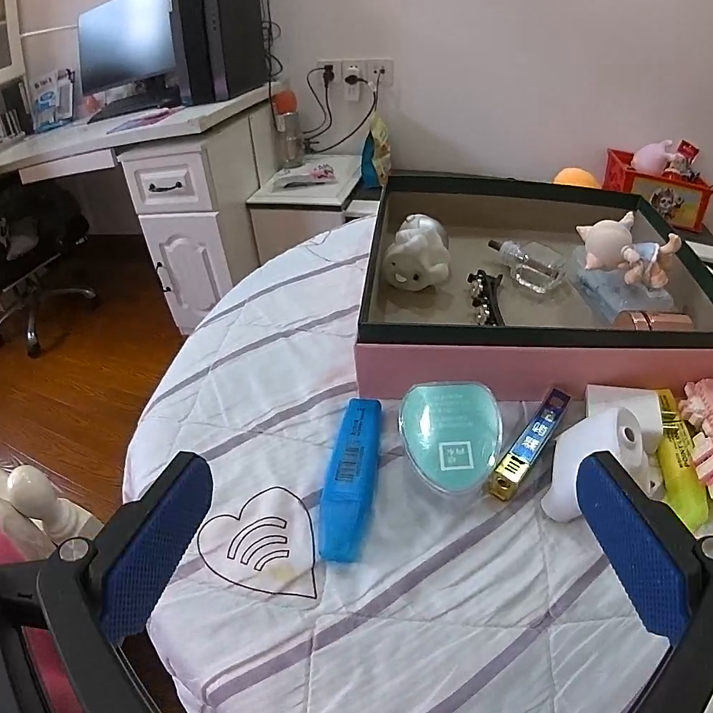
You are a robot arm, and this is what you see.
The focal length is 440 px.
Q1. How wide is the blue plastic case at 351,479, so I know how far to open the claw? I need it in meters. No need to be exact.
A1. ~0.03 meters

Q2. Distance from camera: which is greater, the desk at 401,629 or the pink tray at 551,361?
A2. the pink tray

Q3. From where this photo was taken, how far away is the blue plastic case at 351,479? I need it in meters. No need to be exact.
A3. ~0.22 meters

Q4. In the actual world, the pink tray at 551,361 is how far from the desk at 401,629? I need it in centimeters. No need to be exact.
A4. ~17 centimeters

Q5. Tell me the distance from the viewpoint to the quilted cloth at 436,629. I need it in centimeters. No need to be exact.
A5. ~16 centimeters

